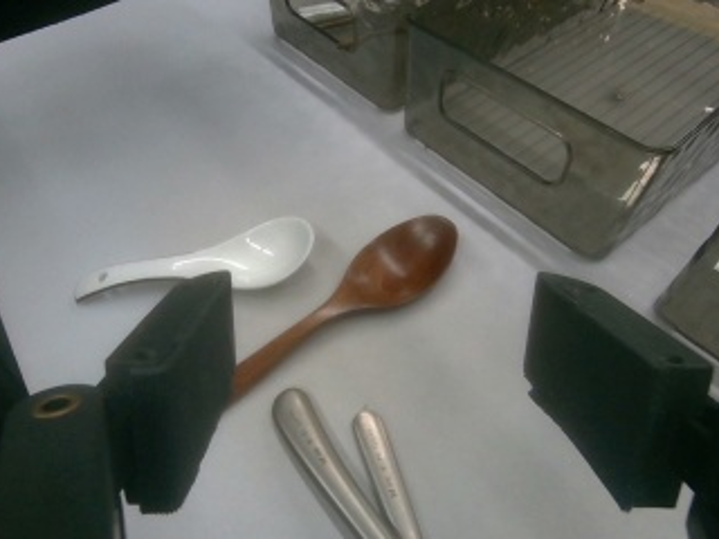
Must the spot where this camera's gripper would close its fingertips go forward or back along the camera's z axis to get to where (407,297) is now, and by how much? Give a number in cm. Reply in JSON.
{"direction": "forward", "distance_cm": 12.8}

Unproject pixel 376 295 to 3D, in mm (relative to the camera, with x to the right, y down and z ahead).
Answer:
(8, 13, 239)

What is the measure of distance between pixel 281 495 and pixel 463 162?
206 millimetres

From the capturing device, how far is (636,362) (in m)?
0.072

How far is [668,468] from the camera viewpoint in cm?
7.2

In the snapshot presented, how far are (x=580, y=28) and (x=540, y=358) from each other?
0.375 m

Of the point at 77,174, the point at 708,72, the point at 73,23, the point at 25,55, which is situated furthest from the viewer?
the point at 73,23

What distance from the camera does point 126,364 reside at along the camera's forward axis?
0.067 m

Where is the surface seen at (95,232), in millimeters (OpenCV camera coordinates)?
(-159, -22, 286)

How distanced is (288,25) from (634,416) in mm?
381

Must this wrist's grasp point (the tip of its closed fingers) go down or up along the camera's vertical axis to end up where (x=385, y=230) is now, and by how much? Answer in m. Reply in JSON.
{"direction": "up", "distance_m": 0.029}

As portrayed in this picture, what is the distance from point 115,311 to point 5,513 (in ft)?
0.742

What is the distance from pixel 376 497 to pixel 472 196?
0.573ft

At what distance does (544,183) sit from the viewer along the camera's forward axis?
25.2 centimetres

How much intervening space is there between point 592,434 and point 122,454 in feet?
0.241

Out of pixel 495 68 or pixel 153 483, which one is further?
pixel 495 68

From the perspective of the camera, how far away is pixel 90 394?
2.58 inches

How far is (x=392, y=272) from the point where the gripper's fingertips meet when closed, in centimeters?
12.9

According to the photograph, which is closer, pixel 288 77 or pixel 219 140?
pixel 219 140

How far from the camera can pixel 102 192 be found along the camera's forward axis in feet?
1.001

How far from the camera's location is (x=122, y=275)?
252 millimetres

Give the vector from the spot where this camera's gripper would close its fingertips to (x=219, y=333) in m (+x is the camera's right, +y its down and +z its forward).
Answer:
(-0.029, 0.005, -0.024)

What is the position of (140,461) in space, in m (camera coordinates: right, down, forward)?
(-0.031, 0.027, 0.068)

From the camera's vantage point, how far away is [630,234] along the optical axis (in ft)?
0.869

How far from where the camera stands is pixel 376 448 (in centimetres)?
20.7

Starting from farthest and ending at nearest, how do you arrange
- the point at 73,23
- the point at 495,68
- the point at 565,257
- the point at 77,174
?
1. the point at 73,23
2. the point at 77,174
3. the point at 565,257
4. the point at 495,68

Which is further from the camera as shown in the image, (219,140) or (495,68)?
(219,140)
